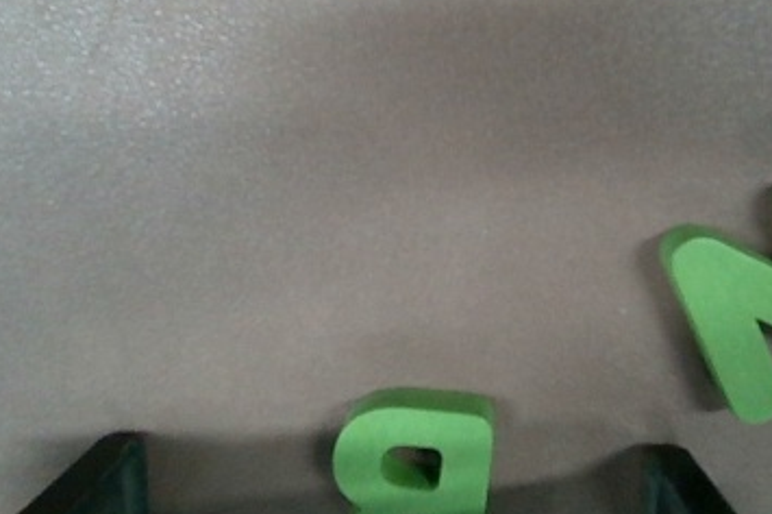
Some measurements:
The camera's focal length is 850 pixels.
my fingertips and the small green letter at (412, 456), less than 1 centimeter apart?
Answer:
No
